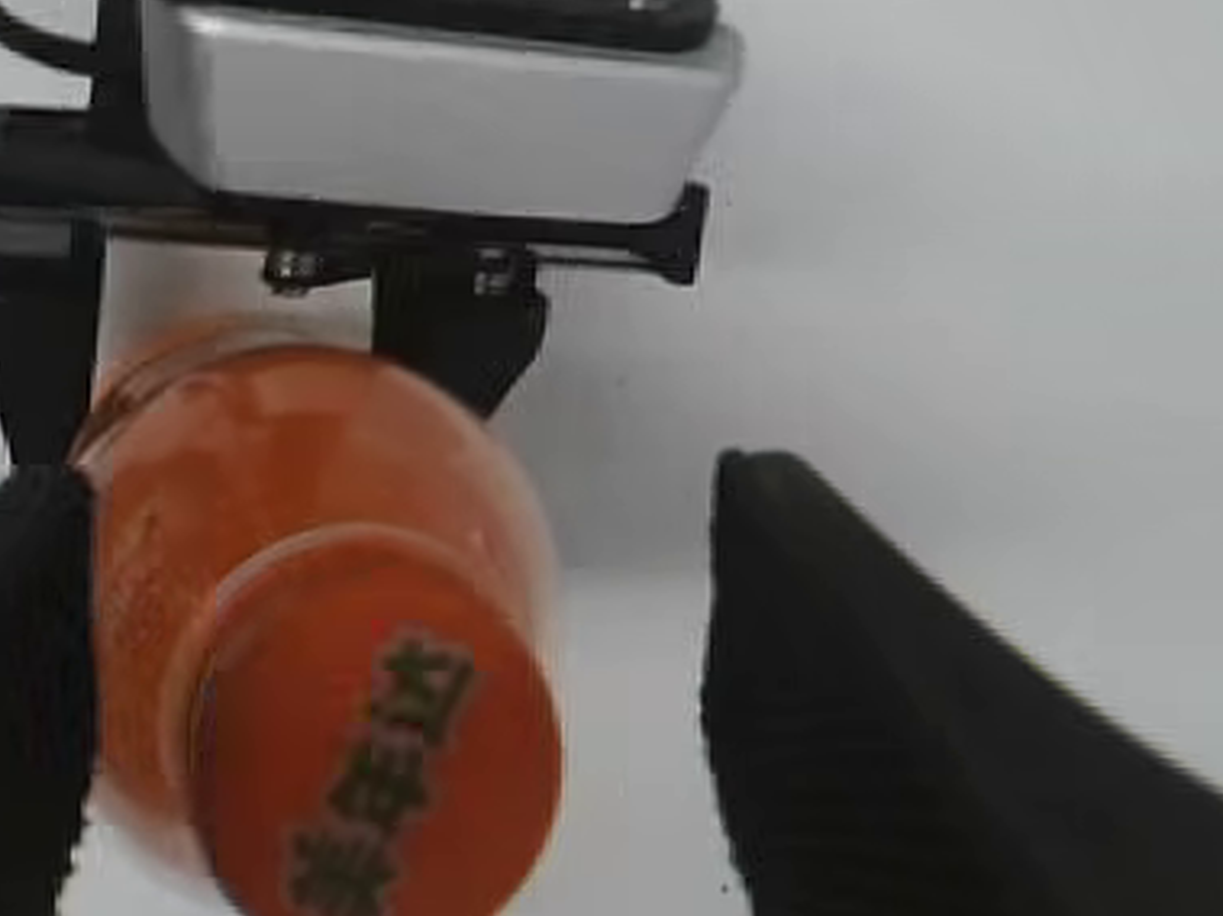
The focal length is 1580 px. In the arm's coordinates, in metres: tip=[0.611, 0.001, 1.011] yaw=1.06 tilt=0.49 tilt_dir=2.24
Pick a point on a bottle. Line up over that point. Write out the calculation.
Bottle: at (398, 785)
Spot straight below the gripper: (337, 523)
Offset right in the image ≈ 0.005 m
Offset up in the image ≈ -0.025 m
Image right, in the arm's axes = (cos(yaw), sin(yaw)) = (cos(1.06), sin(1.06)) = (0.489, 0.872)
Image up, in the arm's axes = (-sin(yaw), cos(yaw)) = (-0.872, 0.489)
Move = offset right · image right + offset up · image up = 0.005 · (0.489, 0.872) + (-0.025) · (-0.872, 0.489) = (0.024, -0.008) m
Target = tip + move = (0.611, 0.001) + (0.024, -0.008) = (0.635, -0.007) m
Length of the move = √(0.024² + (-0.008)²) = 0.025 m
Lined up before the move (within 0.02 m)? 0.025 ≥ 0.02, so no
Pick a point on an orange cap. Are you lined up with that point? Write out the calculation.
Orange cap: at (375, 720)
Spot straight below the gripper: (337, 523)
Offset right in the image ≈ 0.003 m
Offset up in the image ≈ -0.019 m
Image right, in the arm's axes = (cos(yaw), sin(yaw)) = (cos(1.06), sin(1.06)) = (0.489, 0.872)
Image up, in the arm's axes = (-sin(yaw), cos(yaw)) = (-0.872, 0.489)
Move = offset right · image right + offset up · image up = 0.003 · (0.489, 0.872) + (-0.019) · (-0.872, 0.489) = (0.018, -0.007) m
Target = tip + move = (0.611, 0.001) + (0.018, -0.007) = (0.629, -0.006) m
Length of the move = √(0.018² + (-0.007)²) = 0.019 m
Lined up (within 0.02 m)? 0.019 < 0.02, so yes
